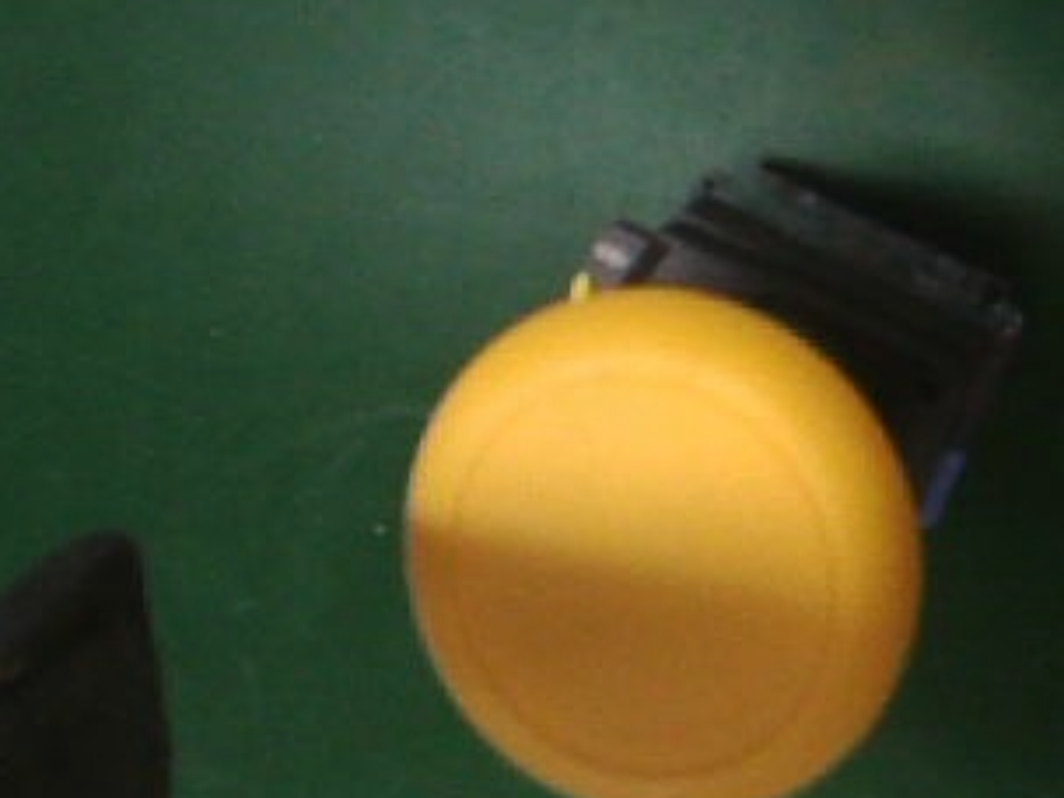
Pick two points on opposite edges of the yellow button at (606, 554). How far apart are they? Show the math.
True span ~ 3.8 cm
Endpoints: (411, 554), (918, 554)
Span in the image = 918 - 411 = 507 px
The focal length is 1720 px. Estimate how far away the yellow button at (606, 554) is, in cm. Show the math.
Distance from the camera = focal length * true span / span in the image = 1720 * 3.8 / 507 = 12.9 cm
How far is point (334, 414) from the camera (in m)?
0.212
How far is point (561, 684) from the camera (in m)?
0.128
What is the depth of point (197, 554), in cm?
22.0
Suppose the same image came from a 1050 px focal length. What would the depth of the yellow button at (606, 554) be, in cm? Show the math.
Distance from the camera = focal length * true span / span in the image = 1050 * 3.8 / 507 = 7.9 cm
